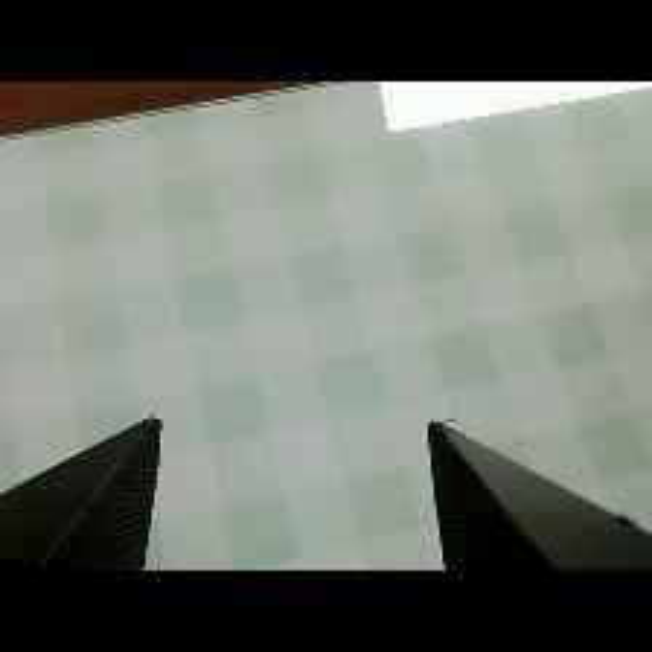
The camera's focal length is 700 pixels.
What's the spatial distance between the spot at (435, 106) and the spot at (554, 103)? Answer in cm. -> 9.2
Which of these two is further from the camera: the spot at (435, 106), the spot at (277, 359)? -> spot at (435, 106)
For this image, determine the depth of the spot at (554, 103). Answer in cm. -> 53.2
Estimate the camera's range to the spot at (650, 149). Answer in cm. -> 52.3
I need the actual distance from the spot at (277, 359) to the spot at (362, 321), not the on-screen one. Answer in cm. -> 6.2
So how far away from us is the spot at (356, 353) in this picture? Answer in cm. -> 46.0
